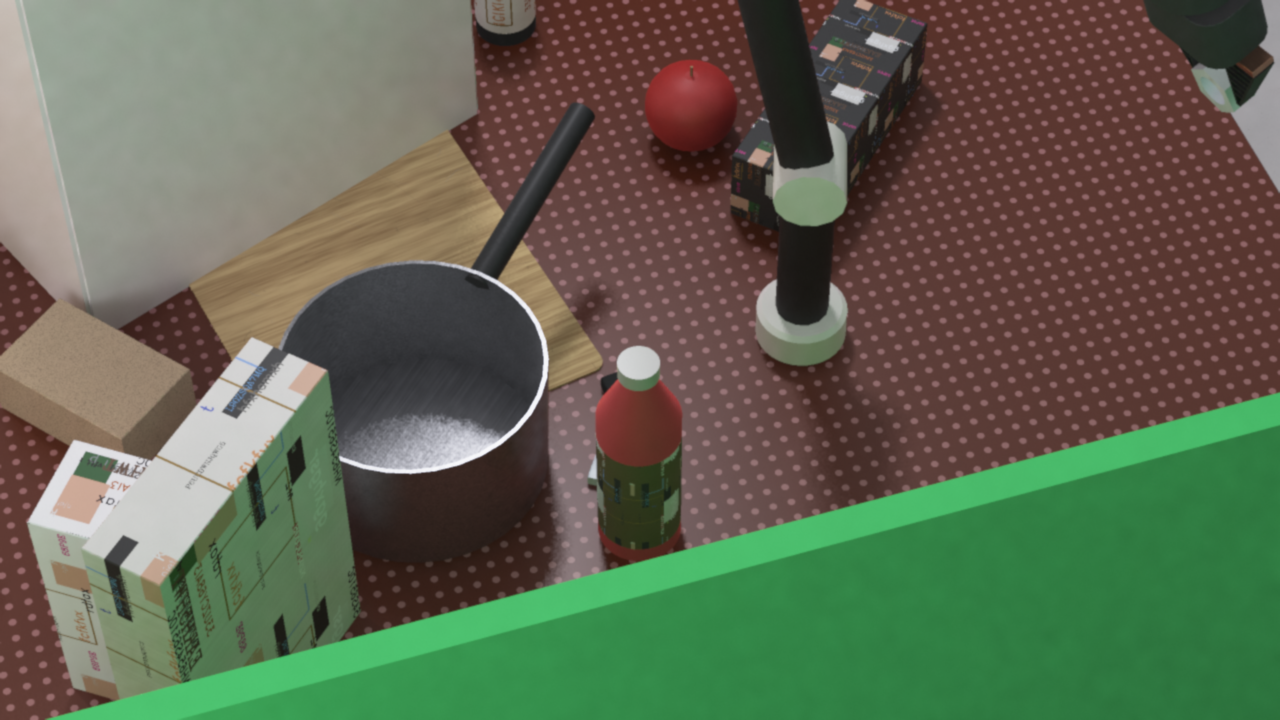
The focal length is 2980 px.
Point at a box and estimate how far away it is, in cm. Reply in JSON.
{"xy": [94, 384], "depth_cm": 225.1}
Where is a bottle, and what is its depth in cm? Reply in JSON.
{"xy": [639, 460], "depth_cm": 211.4}
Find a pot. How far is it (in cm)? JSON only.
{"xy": [439, 386], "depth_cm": 230.8}
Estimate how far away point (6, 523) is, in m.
2.235
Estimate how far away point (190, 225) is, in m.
2.334
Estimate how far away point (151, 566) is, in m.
1.864
